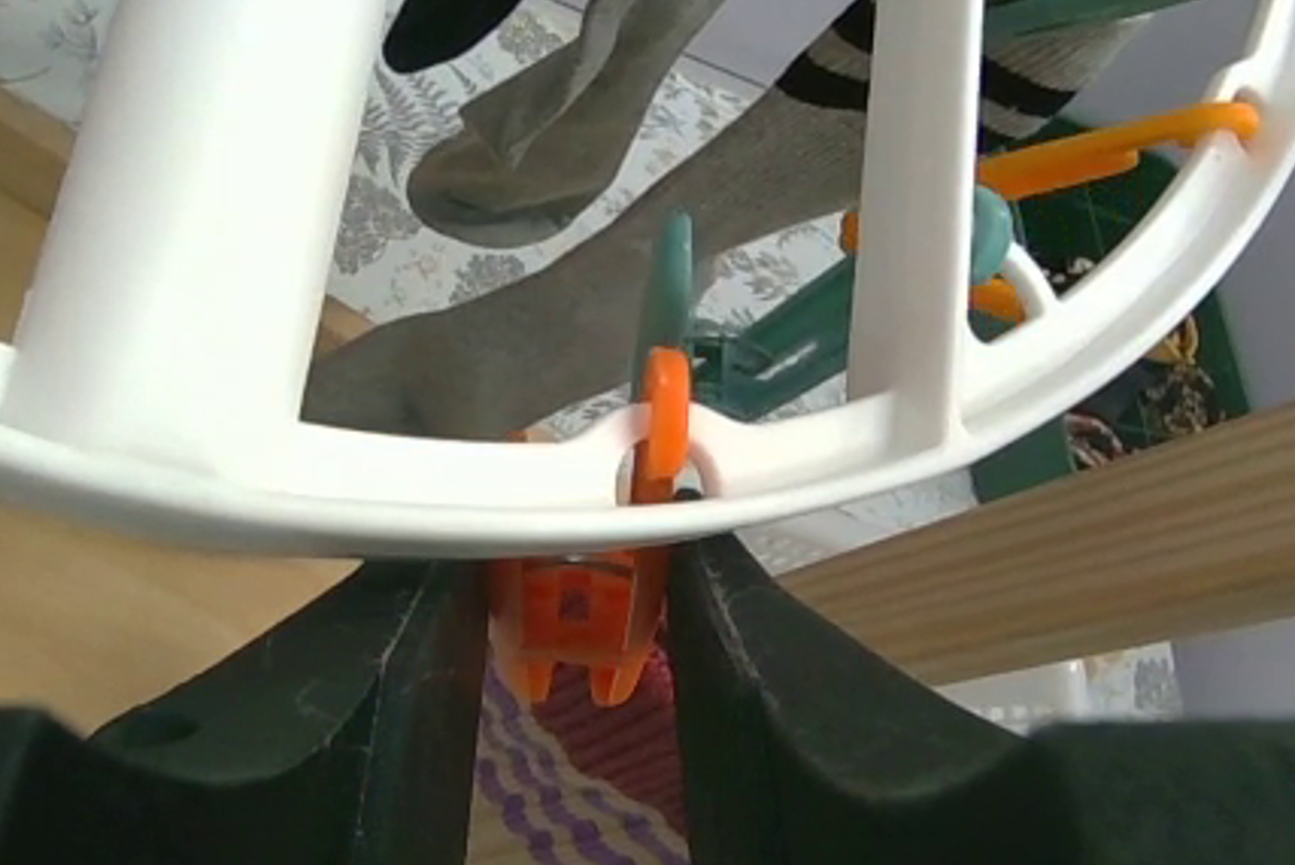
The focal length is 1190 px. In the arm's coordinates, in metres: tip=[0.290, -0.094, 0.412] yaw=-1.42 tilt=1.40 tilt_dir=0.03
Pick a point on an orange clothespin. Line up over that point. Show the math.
Orange clothespin: at (583, 608)
Spot straight below the gripper: (568, 512)
Gap right in the image ~ -0.004 m
Gap up in the image ~ -0.016 m
Image right, in the arm's axes = (cos(yaw), sin(yaw)) = (cos(-1.42), sin(-1.42)) = (0.150, -0.989)
Image up, in the arm's axes = (-sin(yaw), cos(yaw)) = (0.989, 0.150)
Move = gap right * image right + gap up * image up = -0.004 * (0.150, -0.989) + (-0.016) * (0.989, 0.150) = (-0.016, 0.002) m
Goal = tip + move = (0.290, -0.094) + (-0.016, 0.002) = (0.274, -0.092) m
Distance to move = sqrt((-0.016)**2 + 0.002**2) = 0.016 m
Lined up before moving (within 0.02 m)? 0.016 < 0.02, so yes
